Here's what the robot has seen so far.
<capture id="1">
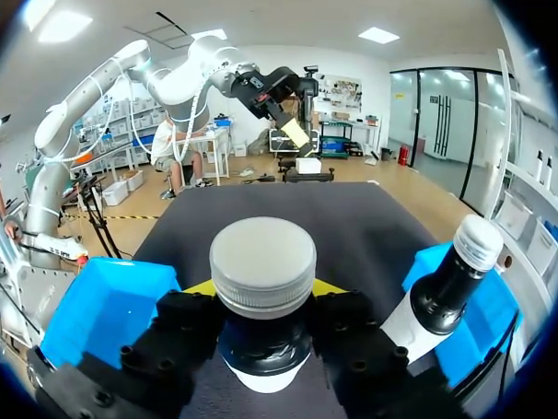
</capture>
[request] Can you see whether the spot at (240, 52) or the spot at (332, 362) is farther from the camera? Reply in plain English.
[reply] The spot at (240, 52) is farther.
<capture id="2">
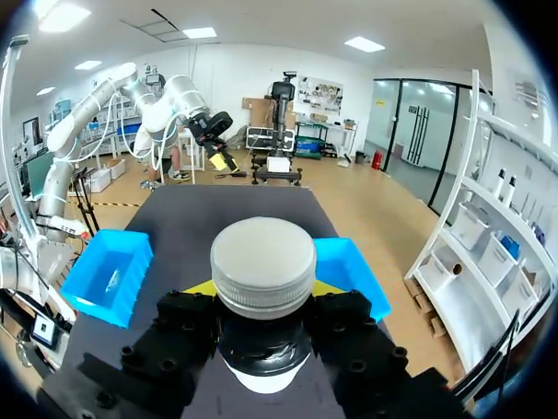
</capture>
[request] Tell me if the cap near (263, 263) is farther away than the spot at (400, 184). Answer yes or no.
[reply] no
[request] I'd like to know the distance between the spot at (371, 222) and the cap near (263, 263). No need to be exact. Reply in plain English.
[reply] I get 2339mm.
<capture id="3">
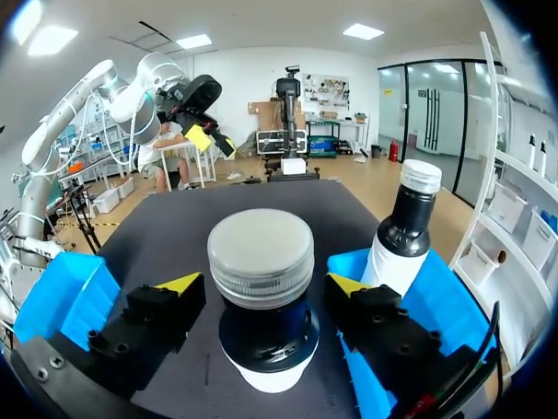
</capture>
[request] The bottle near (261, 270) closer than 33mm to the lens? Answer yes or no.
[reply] no
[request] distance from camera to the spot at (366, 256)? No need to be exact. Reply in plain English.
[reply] I'd say 236mm.
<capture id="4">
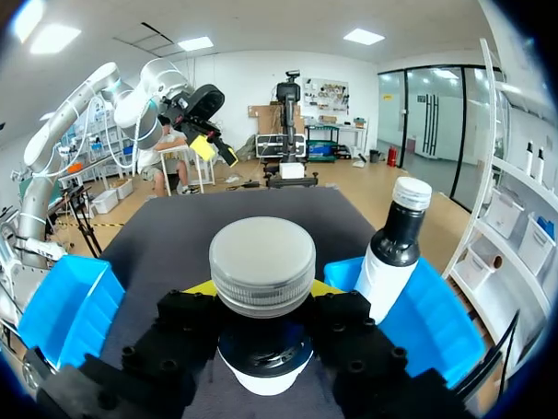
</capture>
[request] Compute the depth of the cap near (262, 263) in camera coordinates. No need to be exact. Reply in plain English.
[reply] That's 65mm.
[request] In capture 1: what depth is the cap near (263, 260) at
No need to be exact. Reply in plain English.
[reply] It's 71mm away.
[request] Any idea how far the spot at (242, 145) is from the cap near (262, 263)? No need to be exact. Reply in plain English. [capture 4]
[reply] About 4250mm apart.
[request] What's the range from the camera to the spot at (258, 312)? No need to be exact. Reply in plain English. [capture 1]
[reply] It's roughly 69mm from the lens.
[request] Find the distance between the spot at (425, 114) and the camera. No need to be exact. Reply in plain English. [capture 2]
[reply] That's 2505mm.
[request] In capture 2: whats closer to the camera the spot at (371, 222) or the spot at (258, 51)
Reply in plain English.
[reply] The spot at (371, 222) is closer to the camera.
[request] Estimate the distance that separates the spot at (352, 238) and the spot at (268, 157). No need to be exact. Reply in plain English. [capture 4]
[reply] approx 3238mm
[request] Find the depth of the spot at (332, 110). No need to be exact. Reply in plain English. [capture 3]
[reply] Around 3869mm.
